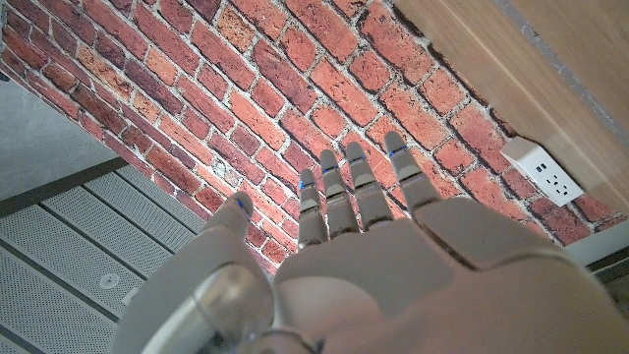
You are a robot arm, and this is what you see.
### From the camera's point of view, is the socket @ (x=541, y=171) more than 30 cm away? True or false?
true

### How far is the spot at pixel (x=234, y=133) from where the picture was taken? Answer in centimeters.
62.9 cm

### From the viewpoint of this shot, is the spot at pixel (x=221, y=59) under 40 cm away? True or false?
false

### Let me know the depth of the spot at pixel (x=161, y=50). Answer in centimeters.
57.7 cm

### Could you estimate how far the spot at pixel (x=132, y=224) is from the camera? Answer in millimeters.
1325 mm

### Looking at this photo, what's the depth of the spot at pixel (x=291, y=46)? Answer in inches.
20.0 in

